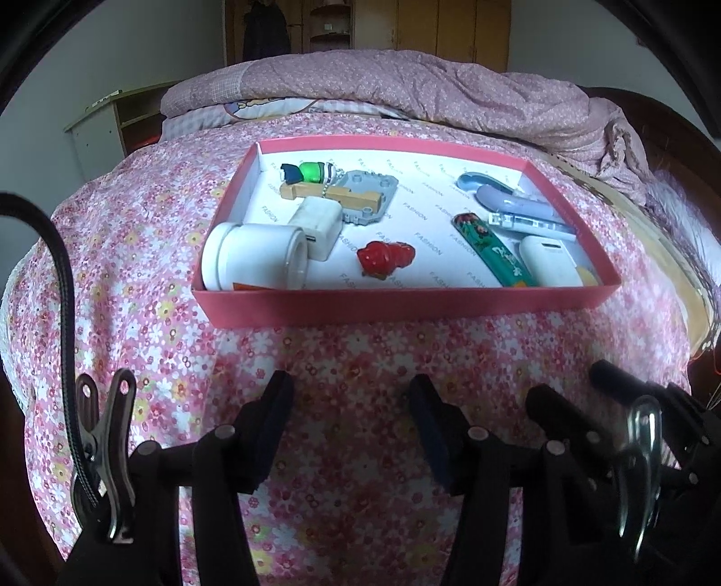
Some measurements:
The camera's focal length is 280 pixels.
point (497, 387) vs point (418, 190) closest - Point (497, 387)
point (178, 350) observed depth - 0.13 metres
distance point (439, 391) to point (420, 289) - 0.05 metres
